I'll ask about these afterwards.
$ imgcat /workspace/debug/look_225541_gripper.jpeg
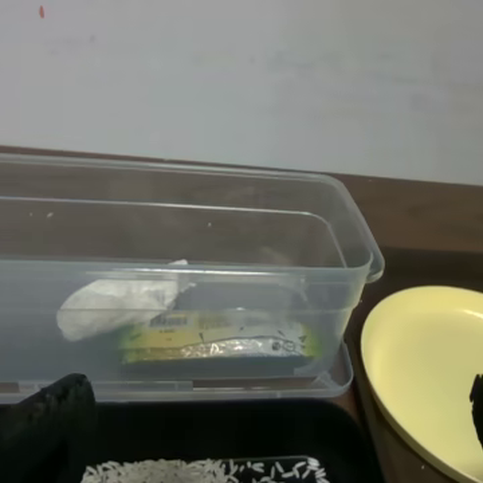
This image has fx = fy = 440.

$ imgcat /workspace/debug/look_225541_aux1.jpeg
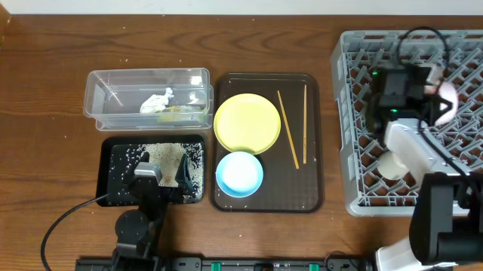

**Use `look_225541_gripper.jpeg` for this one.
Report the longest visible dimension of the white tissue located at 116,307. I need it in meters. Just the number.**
0.073

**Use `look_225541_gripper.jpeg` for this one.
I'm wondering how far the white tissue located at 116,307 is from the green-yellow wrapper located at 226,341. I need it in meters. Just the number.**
0.071

